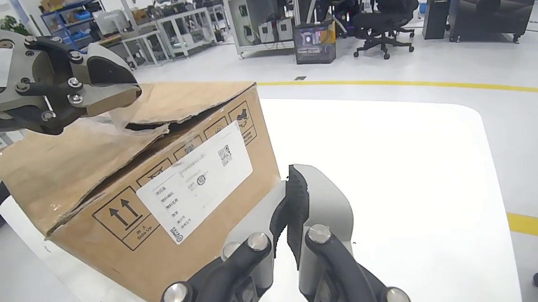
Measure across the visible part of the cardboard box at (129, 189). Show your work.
Actual span ≈ 22.9 cm
Opposite edges: (58, 245), (256, 91)
Span in the image = √((256 - 58)² + (245 - 91)²) = 251 px
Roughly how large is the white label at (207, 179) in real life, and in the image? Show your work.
Actual span ≈ 12.3 cm
Opposite edges: (156, 218), (246, 150)
Span in the image = √((246 - 156)² + (218 - 150)²) = 113 px
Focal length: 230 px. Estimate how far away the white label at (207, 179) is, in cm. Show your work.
Depth = focal length × actual span / span in the image = 230 × 12.3 / 113 = 25.0 cm
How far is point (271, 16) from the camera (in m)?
3.323
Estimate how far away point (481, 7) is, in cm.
236.4
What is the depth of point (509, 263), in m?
0.227
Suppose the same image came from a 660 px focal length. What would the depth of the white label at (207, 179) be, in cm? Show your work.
Depth = focal length × actual span / span in the image = 660 × 12.3 / 113 = 71.8 cm
